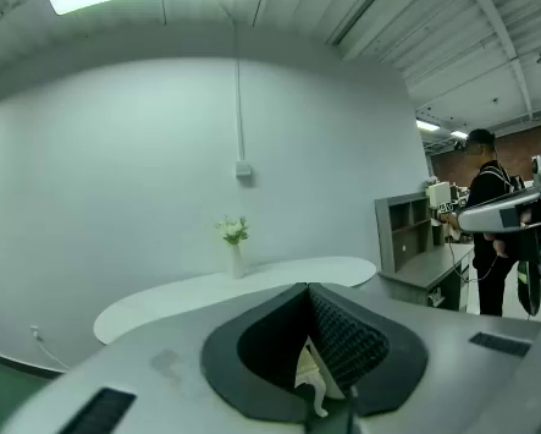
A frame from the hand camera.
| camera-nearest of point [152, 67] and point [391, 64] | point [152, 67] |
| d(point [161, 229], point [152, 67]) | 99.9 cm |
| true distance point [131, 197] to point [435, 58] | 306.2 cm |
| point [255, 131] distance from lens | 105.4 cm |
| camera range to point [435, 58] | 109.4 cm |
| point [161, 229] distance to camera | 95.3 cm |
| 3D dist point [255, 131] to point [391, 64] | 186.4 cm |
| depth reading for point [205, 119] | 98.1 cm |
